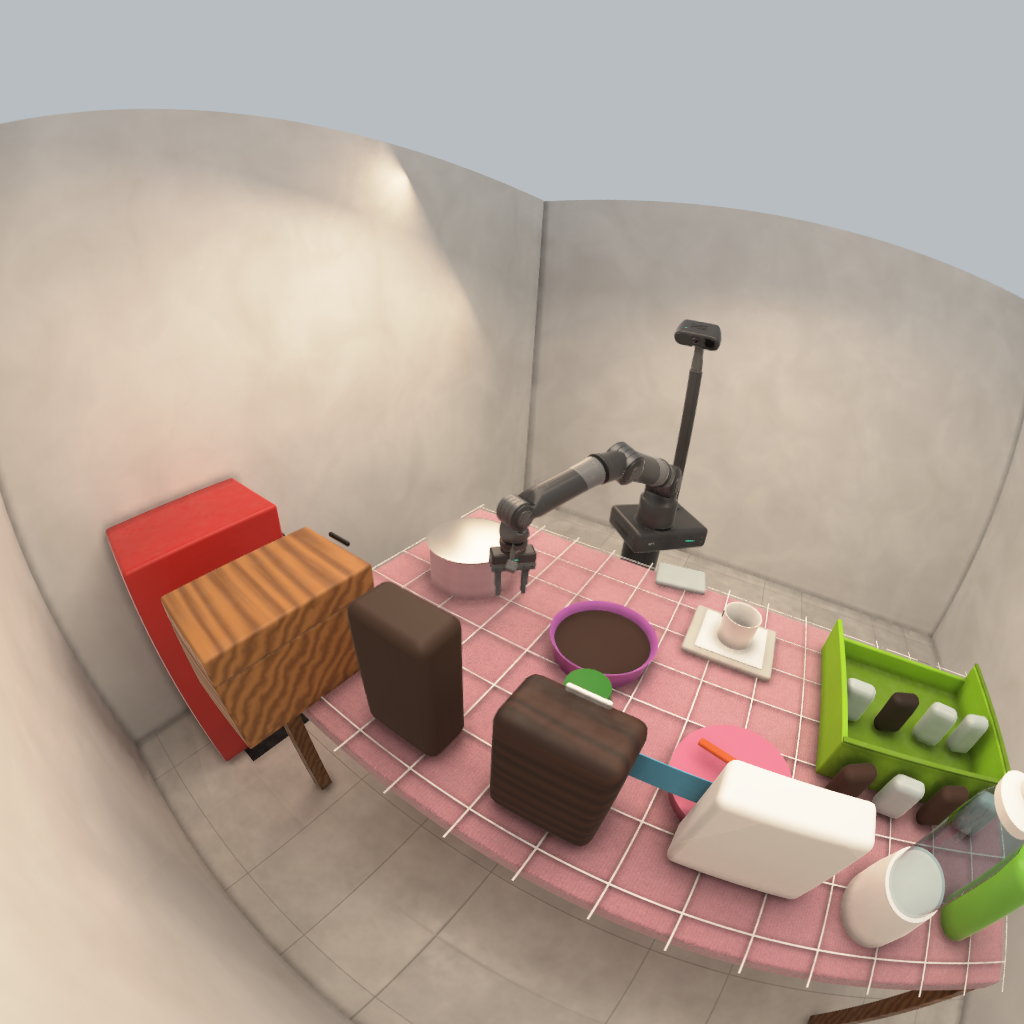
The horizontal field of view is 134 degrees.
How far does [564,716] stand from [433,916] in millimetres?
1080

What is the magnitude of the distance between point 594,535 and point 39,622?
3.204 metres

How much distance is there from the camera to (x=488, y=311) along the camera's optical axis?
254.6 cm

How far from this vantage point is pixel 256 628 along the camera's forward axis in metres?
0.720

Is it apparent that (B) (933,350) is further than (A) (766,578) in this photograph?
No

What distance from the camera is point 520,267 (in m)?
2.661

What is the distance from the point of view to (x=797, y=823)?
1.404ft

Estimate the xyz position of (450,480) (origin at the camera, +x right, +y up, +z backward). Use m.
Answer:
(-0.390, 0.200, -2.764)

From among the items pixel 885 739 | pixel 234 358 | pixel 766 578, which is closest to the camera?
pixel 885 739

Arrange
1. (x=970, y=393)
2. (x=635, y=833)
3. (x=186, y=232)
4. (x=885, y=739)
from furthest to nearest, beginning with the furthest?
(x=970, y=393), (x=186, y=232), (x=885, y=739), (x=635, y=833)

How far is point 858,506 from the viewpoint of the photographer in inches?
87.12

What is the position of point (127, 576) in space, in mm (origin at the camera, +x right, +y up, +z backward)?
(-1094, -183, -903)

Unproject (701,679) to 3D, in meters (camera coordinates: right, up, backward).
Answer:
(0.497, -0.439, -1.021)

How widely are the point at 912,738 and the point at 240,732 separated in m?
1.673

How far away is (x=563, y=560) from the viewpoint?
1.514 m

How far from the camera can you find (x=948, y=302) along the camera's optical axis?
1433mm

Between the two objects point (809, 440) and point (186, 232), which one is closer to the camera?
point (186, 232)

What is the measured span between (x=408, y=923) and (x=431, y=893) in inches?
5.37

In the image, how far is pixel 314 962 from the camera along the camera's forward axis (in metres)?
0.719

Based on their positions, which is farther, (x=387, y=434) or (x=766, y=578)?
(x=766, y=578)

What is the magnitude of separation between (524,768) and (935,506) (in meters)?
3.001

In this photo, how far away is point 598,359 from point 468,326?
97.9 cm

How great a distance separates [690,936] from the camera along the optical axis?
17.79 inches
